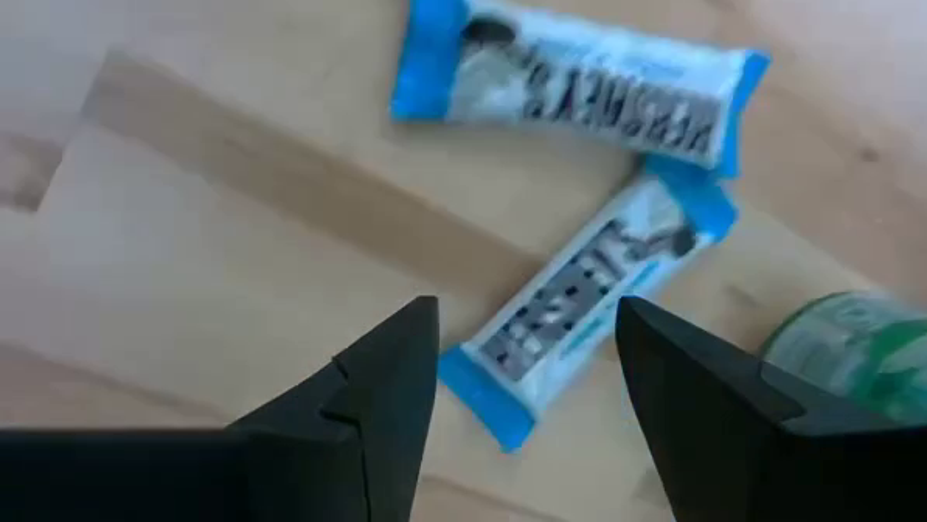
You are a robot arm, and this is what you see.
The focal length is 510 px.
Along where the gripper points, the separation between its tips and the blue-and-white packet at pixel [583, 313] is 2.5 cm.
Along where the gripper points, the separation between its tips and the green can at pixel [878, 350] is 1.4 cm.
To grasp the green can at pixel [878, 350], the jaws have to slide right.
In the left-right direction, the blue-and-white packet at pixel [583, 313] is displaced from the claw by 1.3 cm right.
